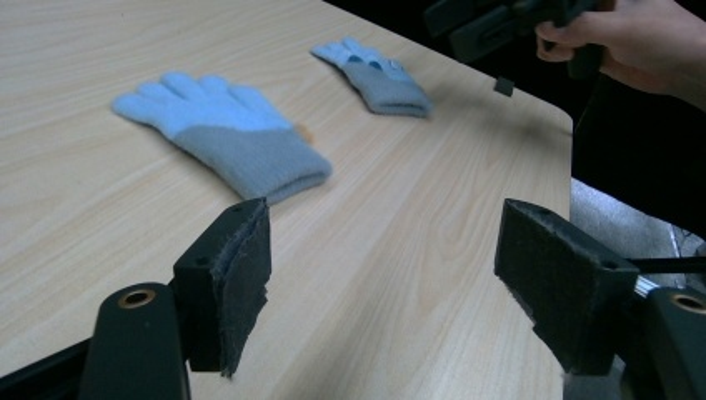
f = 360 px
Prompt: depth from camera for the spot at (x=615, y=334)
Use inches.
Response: approximately 2.7 inches

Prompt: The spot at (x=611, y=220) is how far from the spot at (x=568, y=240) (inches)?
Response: approximately 75.5 inches

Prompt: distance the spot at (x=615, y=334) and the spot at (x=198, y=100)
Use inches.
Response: approximately 9.3 inches

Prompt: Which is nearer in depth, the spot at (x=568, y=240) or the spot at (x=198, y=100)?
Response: the spot at (x=568, y=240)

